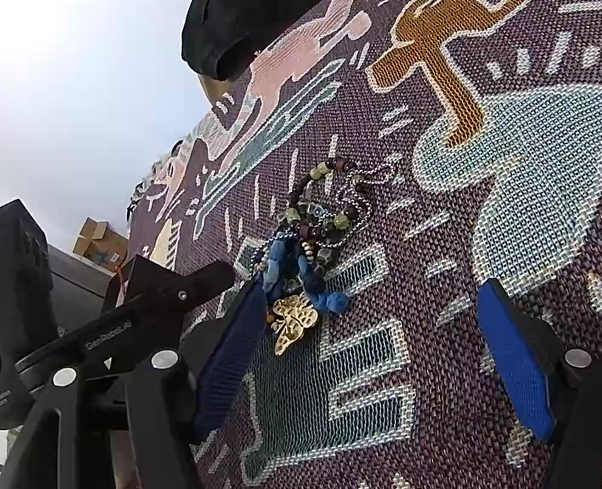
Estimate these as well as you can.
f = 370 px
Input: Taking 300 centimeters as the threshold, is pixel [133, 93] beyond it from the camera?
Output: no
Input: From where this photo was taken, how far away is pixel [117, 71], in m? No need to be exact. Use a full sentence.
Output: Pixel [117, 71] lies at roughly 1.63 meters from the camera.
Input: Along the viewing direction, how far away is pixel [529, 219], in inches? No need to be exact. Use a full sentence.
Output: The camera is separated from pixel [529, 219] by 5 inches.
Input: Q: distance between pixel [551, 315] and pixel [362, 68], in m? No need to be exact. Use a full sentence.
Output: The segment joining pixel [551, 315] and pixel [362, 68] has a length of 0.25 meters.
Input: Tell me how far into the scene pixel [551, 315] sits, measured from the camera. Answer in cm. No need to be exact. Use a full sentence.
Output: In this image, the depth of pixel [551, 315] is roughly 11 centimeters.
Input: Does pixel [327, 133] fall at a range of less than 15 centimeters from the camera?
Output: no
